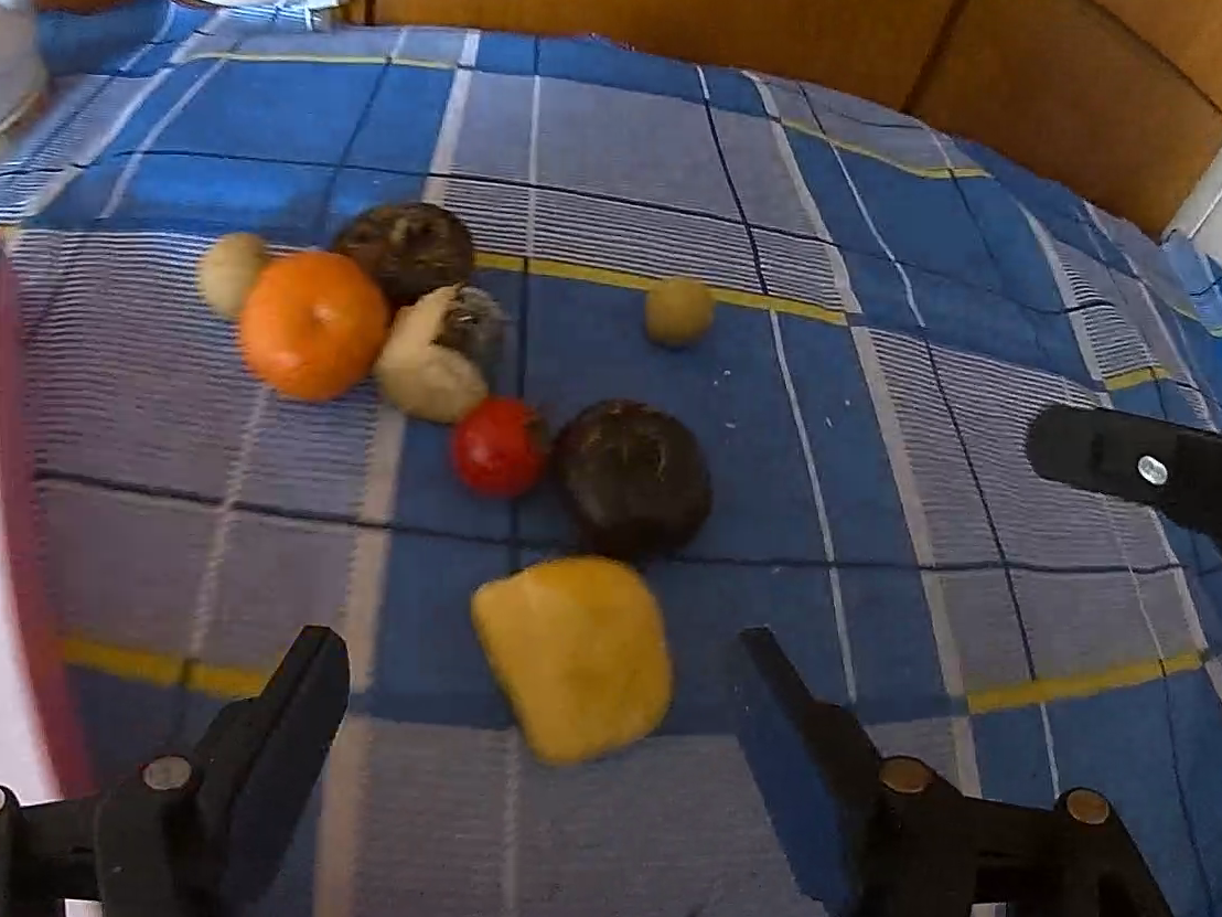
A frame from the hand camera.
As the camera sees it, on which side, left or right, is the small orange at (311,331) free to be touched without a sideways swipe also catching the yellow fruit wedge? left
Treating the picture as a map oriented with south at the top, which is further south: the yellow fruit wedge or the small orange at (311,331)? the small orange
To crop the yellow fruit wedge out of the photo while keeping the small orange at (311,331), which edge should you trim from: top or bottom? bottom
Project the centers of the small orange at (311,331) and the yellow fruit wedge onto the image's horizontal axis. Which end of the resulting interval, right or left, comes from the yellow fruit wedge? right
